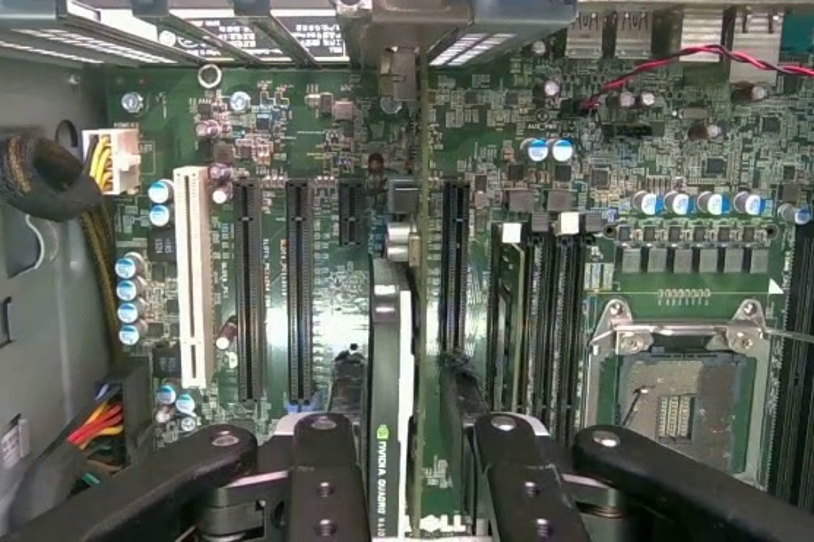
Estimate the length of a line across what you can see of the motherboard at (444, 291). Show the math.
True span ≈ 27.8 cm
Edges: (120, 314), (811, 266)
Apparent span = √((811 − 120)² + (314 − 266)²) = 693 px
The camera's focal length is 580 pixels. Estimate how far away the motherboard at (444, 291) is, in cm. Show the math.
Depth = focal length × true span ÷ apparent span = 580 × 27.8 ÷ 693 = 23.3 cm
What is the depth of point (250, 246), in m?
0.228
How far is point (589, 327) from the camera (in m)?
0.235
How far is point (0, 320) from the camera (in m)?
0.172
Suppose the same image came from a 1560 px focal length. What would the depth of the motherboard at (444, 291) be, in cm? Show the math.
Depth = focal length × true span ÷ apparent span = 1560 × 27.8 ÷ 693 = 62.6 cm
